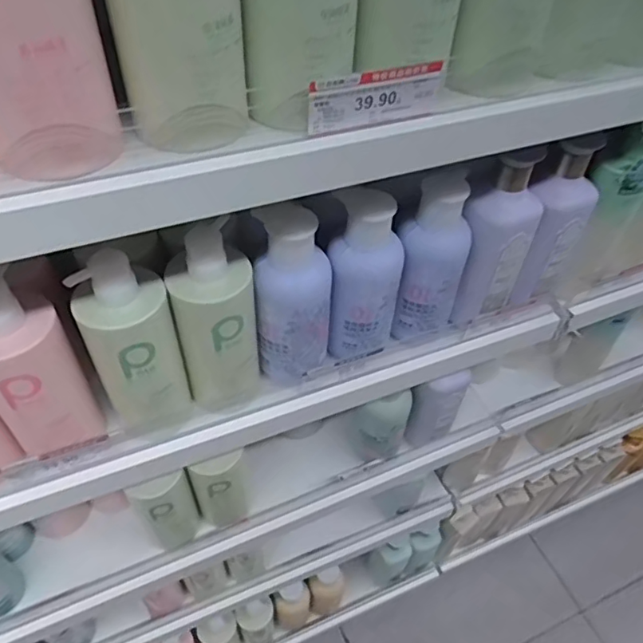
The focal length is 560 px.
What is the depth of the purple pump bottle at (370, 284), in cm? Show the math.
Opposite edges: (365, 188), (365, 354)
True size ~ 17.2 cm
Apparent size = 354 - 188 = 166 px
Distance from the camera = focal length * true size / apparent size = 560 * 17.2 / 166 = 58.0 cm
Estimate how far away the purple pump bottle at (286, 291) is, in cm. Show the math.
Opposite edges: (289, 201), (296, 379)
True size ~ 17.8 cm
Apparent size = sqrt((296 - 289)**2 + (379 - 201)**2) = 178 px
Distance from the camera = focal length * true size / apparent size = 560 * 17.8 / 178 = 56.0 cm
